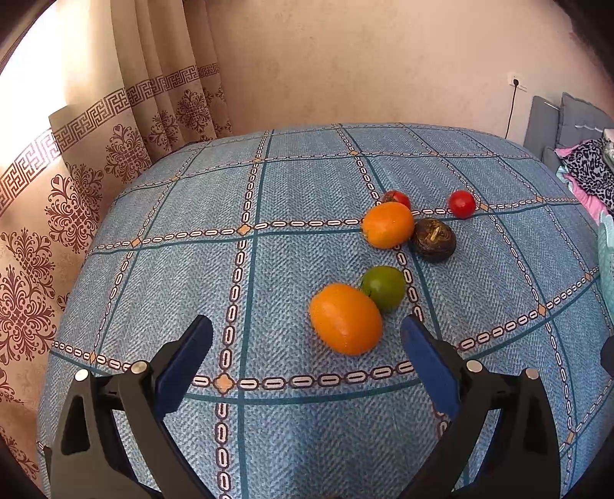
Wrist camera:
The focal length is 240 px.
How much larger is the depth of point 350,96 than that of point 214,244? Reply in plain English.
Measured from the camera, point 350,96 sits behind point 214,244 by 664 millimetres.
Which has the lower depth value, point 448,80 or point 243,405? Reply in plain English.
Between point 448,80 and point 243,405, the one more in the foreground is point 243,405.
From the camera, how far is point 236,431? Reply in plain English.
The image puts point 236,431 at a depth of 100 millimetres.
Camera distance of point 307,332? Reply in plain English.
Looking through the camera, point 307,332 is about 139 millimetres away.
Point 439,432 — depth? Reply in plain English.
The depth of point 439,432 is 89 millimetres.
